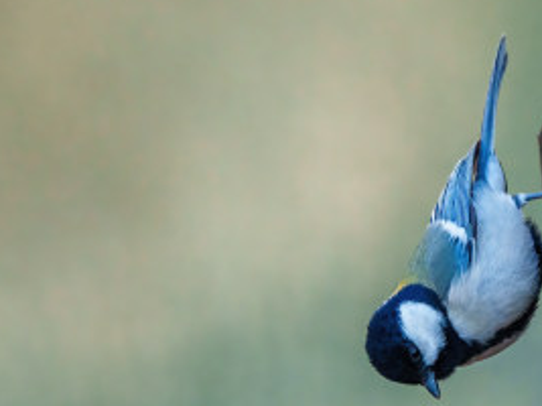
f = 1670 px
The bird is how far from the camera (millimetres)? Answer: 611
